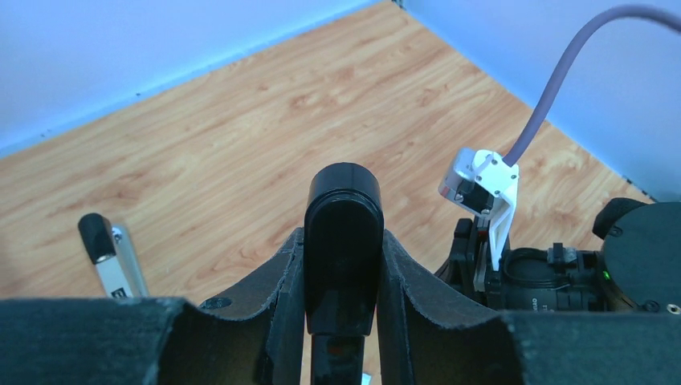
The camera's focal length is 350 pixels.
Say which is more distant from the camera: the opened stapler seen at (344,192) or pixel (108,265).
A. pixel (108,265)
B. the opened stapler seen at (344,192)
A

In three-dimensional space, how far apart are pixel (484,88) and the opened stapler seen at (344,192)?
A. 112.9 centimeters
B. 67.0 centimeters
B

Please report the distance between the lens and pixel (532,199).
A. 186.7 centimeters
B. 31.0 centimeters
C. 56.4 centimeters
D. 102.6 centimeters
C

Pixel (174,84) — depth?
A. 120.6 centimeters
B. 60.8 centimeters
B

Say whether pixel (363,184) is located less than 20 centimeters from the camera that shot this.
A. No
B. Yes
B

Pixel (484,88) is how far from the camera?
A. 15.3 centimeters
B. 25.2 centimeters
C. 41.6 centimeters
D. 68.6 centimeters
D

